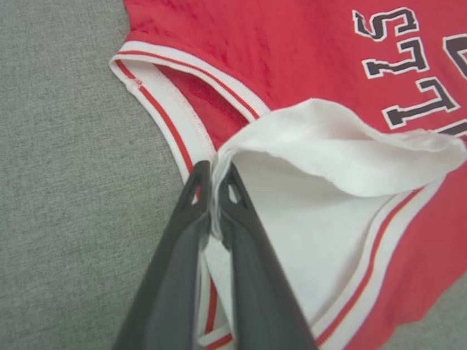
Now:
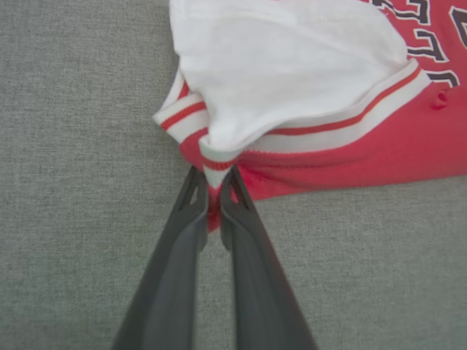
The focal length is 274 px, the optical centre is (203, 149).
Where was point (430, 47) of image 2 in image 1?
[437, 97]
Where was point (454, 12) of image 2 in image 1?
[448, 43]
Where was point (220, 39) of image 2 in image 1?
hidden
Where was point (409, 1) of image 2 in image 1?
[400, 48]
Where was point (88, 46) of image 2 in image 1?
[85, 229]
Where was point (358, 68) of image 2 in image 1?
[382, 171]
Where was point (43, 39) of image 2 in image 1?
[33, 237]
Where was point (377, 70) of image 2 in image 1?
[400, 164]
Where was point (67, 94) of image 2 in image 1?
[80, 297]
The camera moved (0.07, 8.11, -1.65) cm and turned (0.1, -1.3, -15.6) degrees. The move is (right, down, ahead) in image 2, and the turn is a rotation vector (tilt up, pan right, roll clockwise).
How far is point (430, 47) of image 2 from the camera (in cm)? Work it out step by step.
Match in image 1: (437, 97)
Lens distortion: too large to triangulate
Depth by eye ~ 18.6 cm
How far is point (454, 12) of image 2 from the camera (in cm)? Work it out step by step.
Match in image 1: (448, 43)
Lens distortion: too large to triangulate
Depth by eye ~ 20.4 cm
